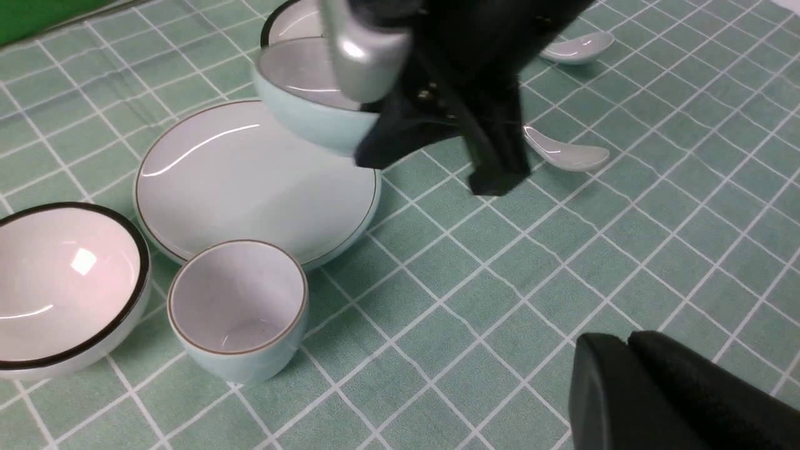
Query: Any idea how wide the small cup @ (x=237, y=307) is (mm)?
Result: Maybe 77 millimetres.
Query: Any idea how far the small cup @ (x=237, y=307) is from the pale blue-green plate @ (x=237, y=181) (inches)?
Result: Roughly 4.8 inches in a straight line.
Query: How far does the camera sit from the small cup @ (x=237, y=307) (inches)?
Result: Depth: 14.3 inches.
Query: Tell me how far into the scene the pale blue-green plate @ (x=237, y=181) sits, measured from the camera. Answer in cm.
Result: It's 44.3 centimetres away.
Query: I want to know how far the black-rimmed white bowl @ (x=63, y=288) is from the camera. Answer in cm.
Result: Roughly 35.5 centimetres.
